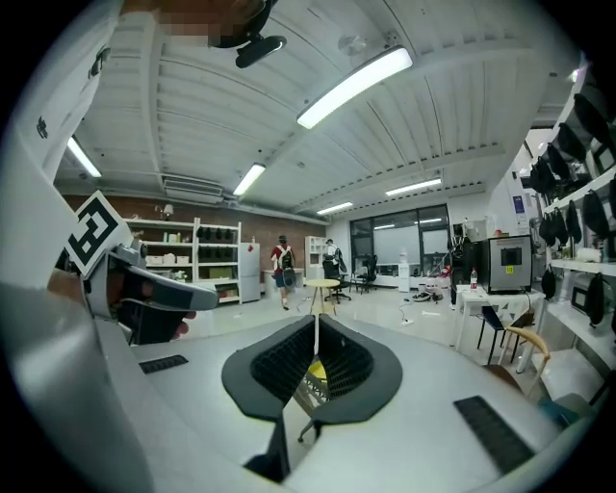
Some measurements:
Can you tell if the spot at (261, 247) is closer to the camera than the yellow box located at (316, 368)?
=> no
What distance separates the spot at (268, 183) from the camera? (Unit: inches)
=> 126.7 inches
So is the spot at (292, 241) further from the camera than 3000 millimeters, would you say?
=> yes
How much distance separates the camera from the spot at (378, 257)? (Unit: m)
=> 4.881 meters
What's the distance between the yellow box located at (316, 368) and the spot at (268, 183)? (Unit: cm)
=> 354.6 centimeters
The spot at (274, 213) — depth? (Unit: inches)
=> 172.8 inches
